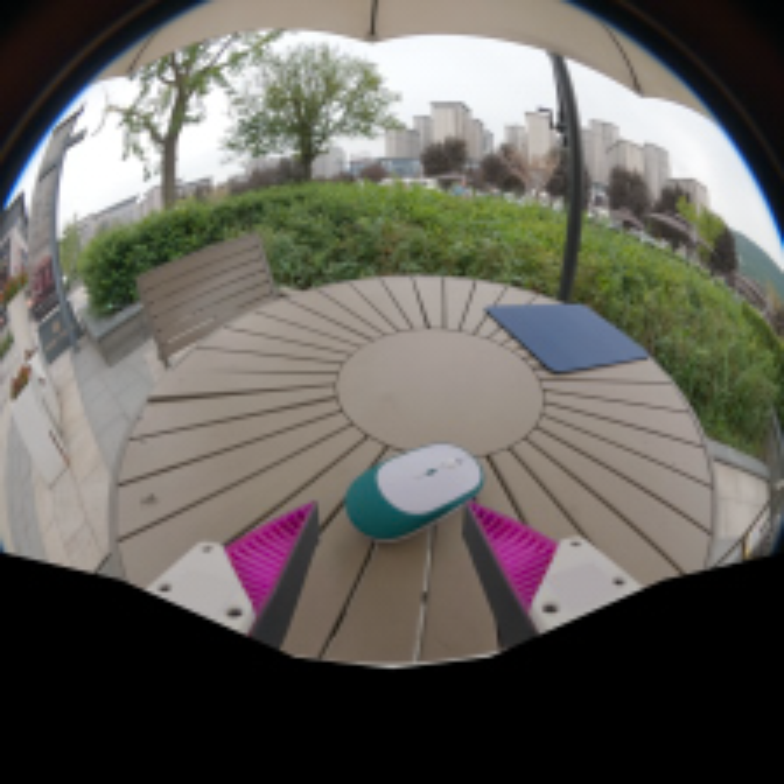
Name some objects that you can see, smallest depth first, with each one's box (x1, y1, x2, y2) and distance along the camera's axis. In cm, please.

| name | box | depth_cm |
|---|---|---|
| teal and white mouse | [346, 444, 483, 542] | 19.3 |
| dark blue mouse pad | [486, 304, 648, 374] | 41.6 |
| brown wooden bench | [136, 234, 280, 364] | 75.5 |

